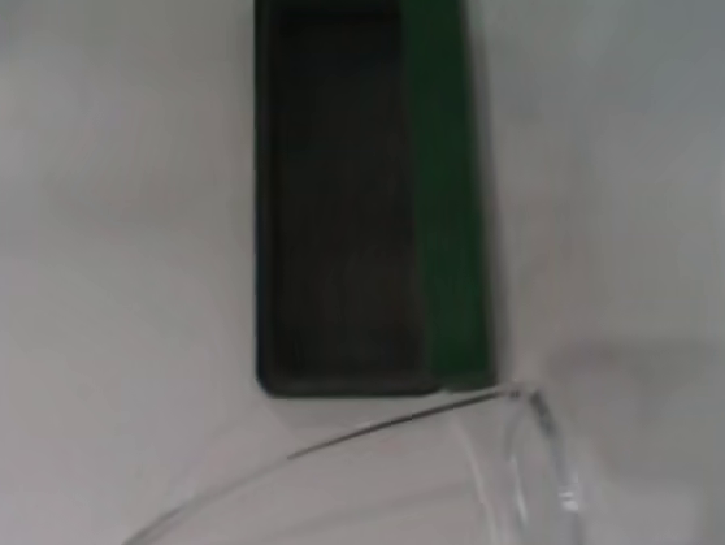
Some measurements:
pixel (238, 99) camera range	308 millimetres
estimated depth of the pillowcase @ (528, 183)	Not visible
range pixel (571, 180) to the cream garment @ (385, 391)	Can't see any cream garment
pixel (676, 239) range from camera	303 millimetres
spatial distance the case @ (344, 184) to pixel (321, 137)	21 millimetres
